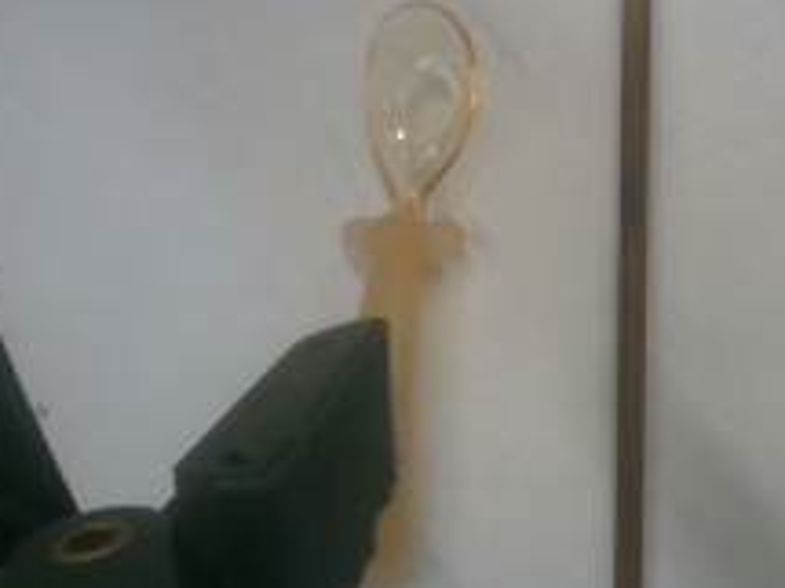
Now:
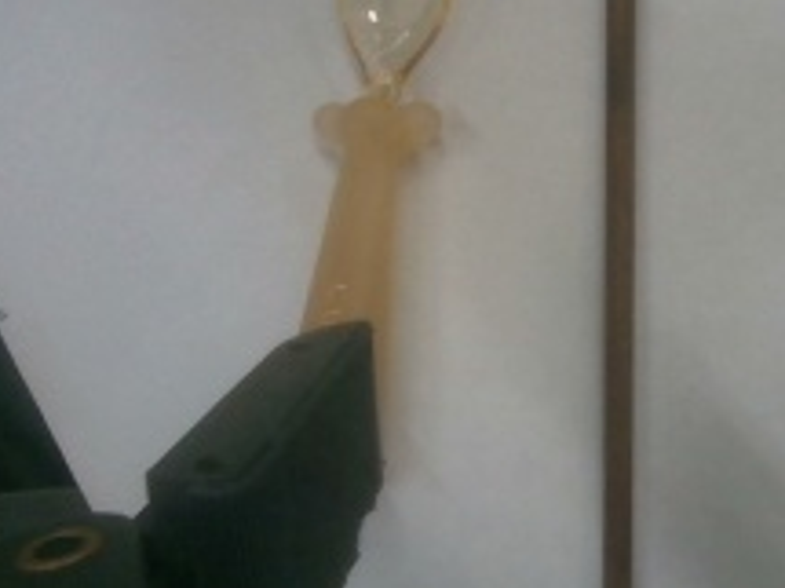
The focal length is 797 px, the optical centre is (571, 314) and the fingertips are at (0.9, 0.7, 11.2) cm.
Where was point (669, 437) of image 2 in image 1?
[679, 517]
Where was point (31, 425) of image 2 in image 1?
[58, 497]
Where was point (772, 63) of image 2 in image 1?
[779, 181]
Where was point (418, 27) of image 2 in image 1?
[442, 144]
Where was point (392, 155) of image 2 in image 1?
[416, 266]
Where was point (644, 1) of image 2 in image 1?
[657, 120]
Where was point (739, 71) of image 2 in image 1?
[747, 187]
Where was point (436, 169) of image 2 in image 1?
[457, 282]
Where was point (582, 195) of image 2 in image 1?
[596, 306]
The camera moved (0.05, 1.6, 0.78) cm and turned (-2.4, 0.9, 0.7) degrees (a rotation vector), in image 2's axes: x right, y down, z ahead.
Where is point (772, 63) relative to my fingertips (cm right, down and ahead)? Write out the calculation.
Same point in image 1: (779, 181)
Lens distortion: small
Without the rotation = (779, 181) rotated by (2.4, -0.9, -0.7) degrees = (765, 145)
Parallax in y = 145 − 63 = 82 px
Pixels from centre = 145 − 314 = -169 px
Depth = (focal length × move down − pixels from centre × move ahead) / parallax = (797 × 1.6 − (-169) × 0.78) / 82 = (1275.2 − (-131.82)) / 82 = 1407.02 / 82 = 17.2 cm
Right of the camera = (x − centre x) × depth / focal length = (772 − 571) × 17.2 / 797 = 4.3 cm
Down from the camera = (y − centre y) × depth / focal length = (63 − 314) × 17.2 / 797 = -5.4 cm
From the fingertips = (right, down, depth) − fingertips = (4.3, -5.4, 17.2) − (0.9, 0.7, 11.2) = (3.4, -6.1, 6.0) cm
If I closed now, would that point be between the fingertips? no
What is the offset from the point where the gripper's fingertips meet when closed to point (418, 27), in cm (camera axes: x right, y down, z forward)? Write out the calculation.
Same point in image 1: (442, 144)
Lens distortion: small
Without the rotation = (442, 144) rotated by (2.4, -0.9, -0.7) degrees = (425, 110)
Parallax in y = 110 − 27 = 83 px
Pixels from centre = 110 − 314 = -204 px
Depth = (focal length × move down − pixels from centre × move ahead) / parallax = (797 × 1.6 − (-204) × 0.78) / 83 = (1275.2 − (-159.12)) / 83 = 1434.32 / 83 = 17.3 cm
Right of the camera = (x − centre x) × depth / focal length = (418 − 571) × 17.3 / 797 = -3.3 cm
Down from the camera = (y − centre y) × depth / focal length = (27 − 314) × 17.3 / 797 = -6.2 cm
From the fingertips = (right, down, depth) − fingertips = (-3.3, -6.2, 17.3) − (0.9, 0.7, 11.2) = (-4.2, -6.9, 6.1) cm
If I closed now, would that point be between the fingertips? no
